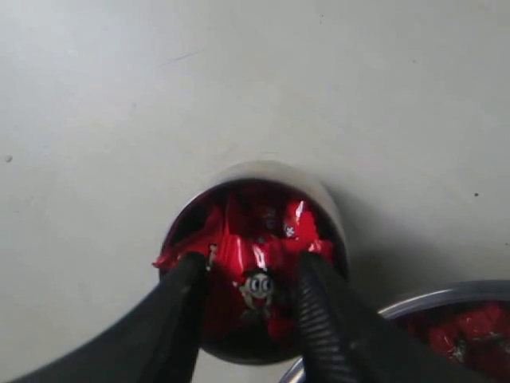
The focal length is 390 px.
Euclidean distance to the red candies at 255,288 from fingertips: 0.9 cm.
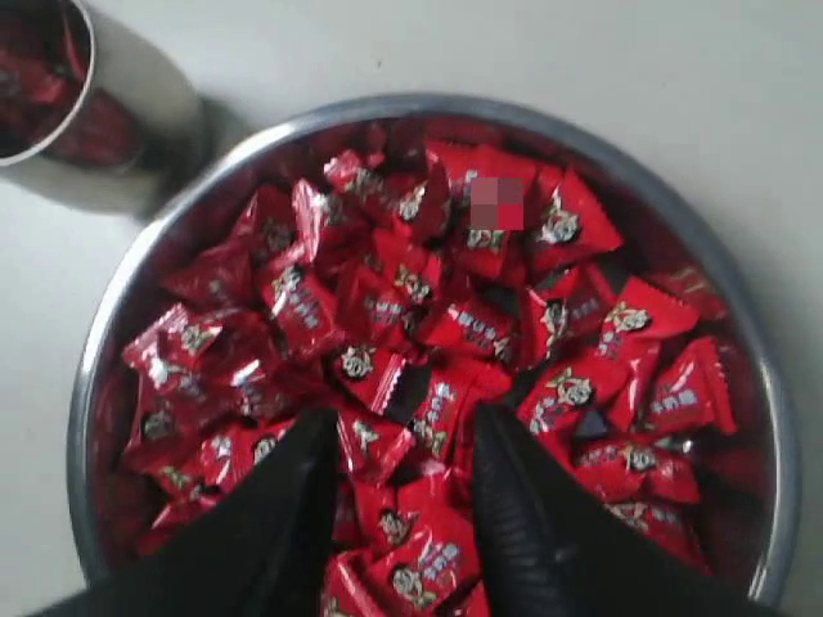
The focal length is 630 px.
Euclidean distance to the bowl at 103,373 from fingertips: 15.4 cm.
